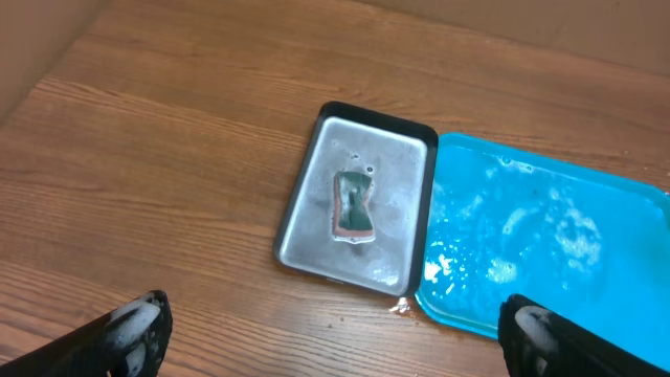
Distance from the fingertips to the green sponge near (x=354, y=204): 374 mm.
